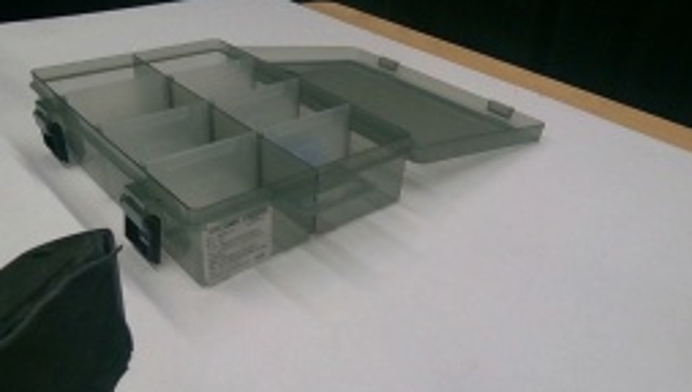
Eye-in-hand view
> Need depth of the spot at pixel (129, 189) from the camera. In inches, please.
From the viewpoint of this photo, the spot at pixel (129, 189) is 10.5 in away.
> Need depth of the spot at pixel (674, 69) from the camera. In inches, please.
From the viewpoint of this photo, the spot at pixel (674, 69) is 73.2 in away.
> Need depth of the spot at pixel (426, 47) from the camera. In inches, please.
From the viewpoint of this photo, the spot at pixel (426, 47) is 24.8 in away.
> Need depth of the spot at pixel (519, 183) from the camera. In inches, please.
From the viewpoint of this photo, the spot at pixel (519, 183) is 14.2 in away.
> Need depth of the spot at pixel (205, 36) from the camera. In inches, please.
From the viewpoint of this photo, the spot at pixel (205, 36) is 22.3 in away.
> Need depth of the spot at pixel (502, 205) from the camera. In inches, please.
From the viewpoint of this photo, the spot at pixel (502, 205) is 13.3 in away.
